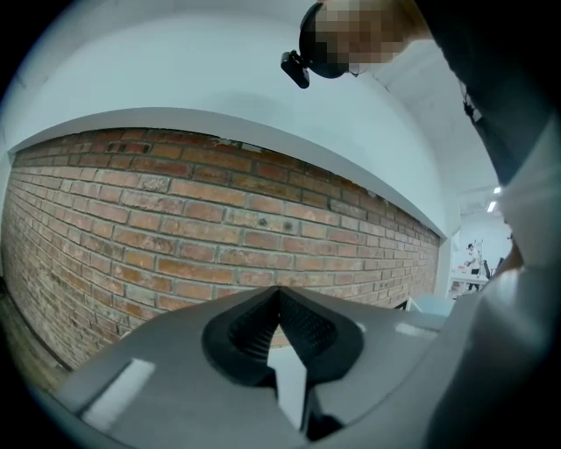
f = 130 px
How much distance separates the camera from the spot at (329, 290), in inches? 18.0 inches or so.
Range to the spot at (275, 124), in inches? 11.1 inches.
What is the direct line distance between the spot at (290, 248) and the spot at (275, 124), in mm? Looks like 353 millimeters.
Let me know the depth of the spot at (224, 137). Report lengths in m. Close to 0.326 meters.
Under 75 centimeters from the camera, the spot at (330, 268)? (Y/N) Y
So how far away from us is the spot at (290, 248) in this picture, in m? Around 0.418 meters.
